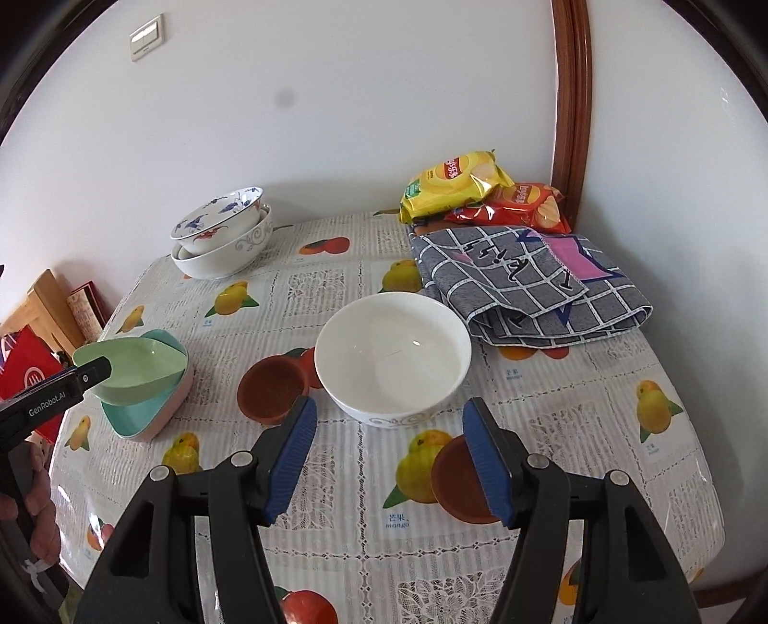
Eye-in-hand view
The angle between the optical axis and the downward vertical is 47 degrees.
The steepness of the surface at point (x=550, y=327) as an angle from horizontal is 8 degrees.
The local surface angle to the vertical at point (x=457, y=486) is 63 degrees.
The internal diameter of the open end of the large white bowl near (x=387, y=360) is 11 cm.
